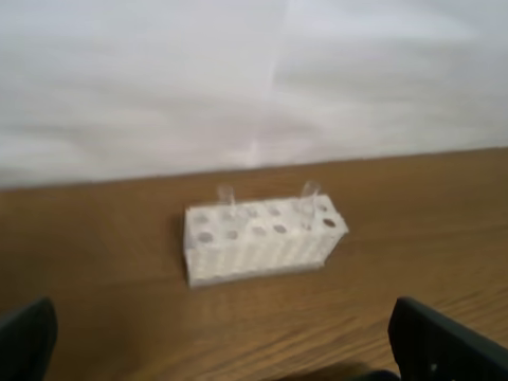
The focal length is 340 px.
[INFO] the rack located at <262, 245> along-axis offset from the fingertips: 23.6 centimeters
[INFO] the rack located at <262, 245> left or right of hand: Right
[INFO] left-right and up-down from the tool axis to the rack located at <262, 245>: 3.1 centimeters to the right, 14.2 centimeters down
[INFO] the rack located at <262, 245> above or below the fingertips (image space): Above
